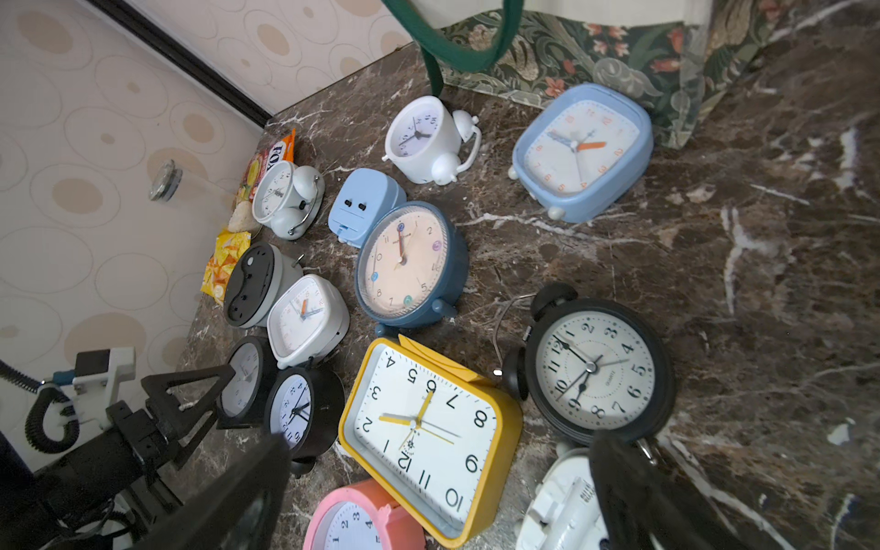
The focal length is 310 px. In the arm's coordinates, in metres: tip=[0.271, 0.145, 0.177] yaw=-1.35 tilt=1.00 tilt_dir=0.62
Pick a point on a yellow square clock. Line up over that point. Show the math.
Yellow square clock: pixel (429, 426)
Spot straight below the gripper: (560, 434)
Error right in the picture ≈ -0.095 m
Error up in the picture ≈ 0.004 m
Picture right, in the arm's axes = (cos(yaw), sin(yaw)) = (cos(-1.35), sin(-1.35)) = (0.219, -0.976)
Picture up, in the arm's axes = (-sin(yaw), cos(yaw)) = (0.976, 0.219)
Move = error right × picture right + error up × picture up = -0.095 × (0.219, -0.976) + 0.004 × (0.976, 0.219) = (-0.017, 0.094) m
Target = tip + move = (0.271, 0.145) + (-0.017, 0.094) = (0.254, 0.239) m
Length of the move = √((-0.017)² + 0.094²) = 0.096 m
Lined up already (within 0.02 m)? 0.096 ≥ 0.02, so no
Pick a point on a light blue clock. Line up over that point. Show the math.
Light blue clock: pixel (582, 151)
Spot straight below the gripper: (560, 434)
Error right in the picture ≈ 0.055 m
Error up in the picture ≈ 0.190 m
Picture right, in the arm's axes = (cos(yaw), sin(yaw)) = (cos(-1.35), sin(-1.35)) = (0.219, -0.976)
Picture up, in the arm's axes = (-sin(yaw), cos(yaw)) = (0.976, 0.219)
Move = error right × picture right + error up × picture up = 0.055 × (0.219, -0.976) + 0.190 × (0.976, 0.219) = (0.197, -0.012) m
Target = tip + move = (0.271, 0.145) + (0.197, -0.012) = (0.468, 0.133) m
Length of the move = √(0.197² + (-0.012)²) = 0.197 m
Lined up already (within 0.02 m)? 0.197 ≥ 0.02, so no
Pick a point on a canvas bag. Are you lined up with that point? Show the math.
Canvas bag: pixel (667, 52)
Spot straight below the gripper: (560, 434)
Error right in the picture ≈ 0.112 m
Error up in the picture ≈ 0.203 m
Picture right, in the arm's axes = (cos(yaw), sin(yaw)) = (cos(-1.35), sin(-1.35)) = (0.219, -0.976)
Picture up, in the arm's axes = (-sin(yaw), cos(yaw)) = (0.976, 0.219)
Move = error right × picture right + error up × picture up = 0.112 × (0.219, -0.976) + 0.203 × (0.976, 0.219) = (0.223, -0.065) m
Target = tip + move = (0.271, 0.145) + (0.223, -0.065) = (0.494, 0.080) m
Length of the move = √(0.223² + (-0.065)²) = 0.232 m
Lined up (within 0.02 m)? 0.232 ≥ 0.02, so no
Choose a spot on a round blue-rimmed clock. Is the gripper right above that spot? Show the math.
Round blue-rimmed clock: pixel (410, 276)
Spot straight below the gripper: (560, 434)
Error right in the picture ≈ -0.116 m
Error up in the picture ≈ 0.132 m
Picture right, in the arm's axes = (cos(yaw), sin(yaw)) = (cos(-1.35), sin(-1.35)) = (0.219, -0.976)
Picture up, in the arm's axes = (-sin(yaw), cos(yaw)) = (0.976, 0.219)
Move = error right × picture right + error up × picture up = -0.116 × (0.219, -0.976) + 0.132 × (0.976, 0.219) = (0.103, 0.142) m
Target = tip + move = (0.271, 0.145) + (0.103, 0.142) = (0.374, 0.287) m
Length of the move = √(0.103² + 0.142²) = 0.175 m
Lined up (within 0.02 m)? 0.175 ≥ 0.02, so no
